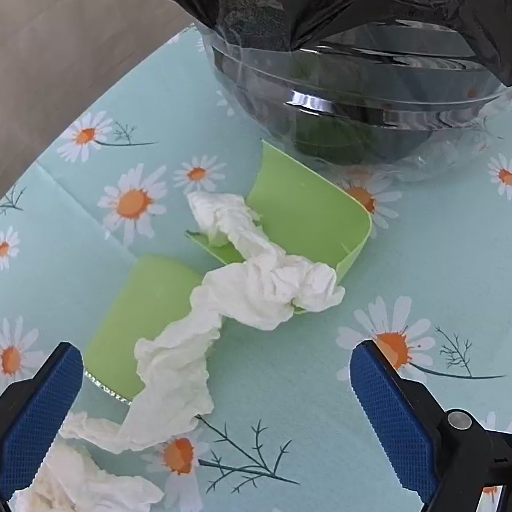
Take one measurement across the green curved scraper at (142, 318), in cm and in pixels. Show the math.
Actual size ≈ 8.0 cm
Opposite edges: (103, 386), (177, 260)
Size in the image = √((177 - 103)² + (386 - 260)²) = 146 px
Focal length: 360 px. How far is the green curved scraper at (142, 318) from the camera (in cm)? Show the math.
Distance from the camera = focal length · actual size / size in the image = 360 · 8.0 / 146 = 19.7 cm
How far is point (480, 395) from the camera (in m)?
0.15
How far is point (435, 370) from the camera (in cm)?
16.4
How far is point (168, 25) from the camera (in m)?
0.57
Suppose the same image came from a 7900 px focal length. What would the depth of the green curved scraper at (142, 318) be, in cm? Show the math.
Distance from the camera = focal length · actual size / size in the image = 7900 · 8.0 / 146 = 432.9 cm
